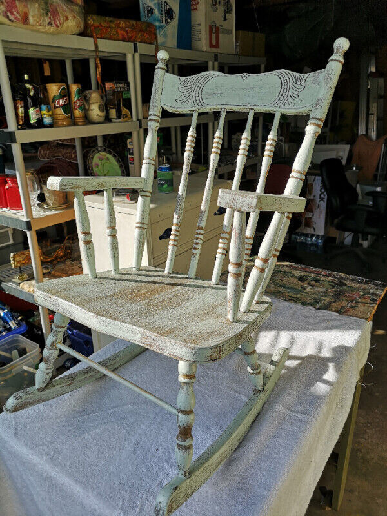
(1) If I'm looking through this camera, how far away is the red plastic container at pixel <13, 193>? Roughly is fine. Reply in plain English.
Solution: Looking through the camera, the red plastic container at pixel <13, 193> is about 2.5 m away.
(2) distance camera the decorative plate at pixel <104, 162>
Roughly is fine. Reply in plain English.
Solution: Measured from the camera, the decorative plate at pixel <104, 162> is 2.8 m away.
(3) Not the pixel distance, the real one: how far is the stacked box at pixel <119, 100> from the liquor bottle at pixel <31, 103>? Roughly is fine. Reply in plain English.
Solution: The distance of the stacked box at pixel <119, 100> from the liquor bottle at pixel <31, 103> is about 0.5 m.
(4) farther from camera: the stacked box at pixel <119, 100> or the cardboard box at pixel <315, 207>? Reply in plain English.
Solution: Between the stacked box at pixel <119, 100> and the cardboard box at pixel <315, 207>, the object deeper in the scene is the cardboard box.
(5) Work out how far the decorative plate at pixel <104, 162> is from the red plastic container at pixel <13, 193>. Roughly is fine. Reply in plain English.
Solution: The red plastic container at pixel <13, 193> lies at a distance from the decorative plate at pixel <104, 162> of about 0.5 m.
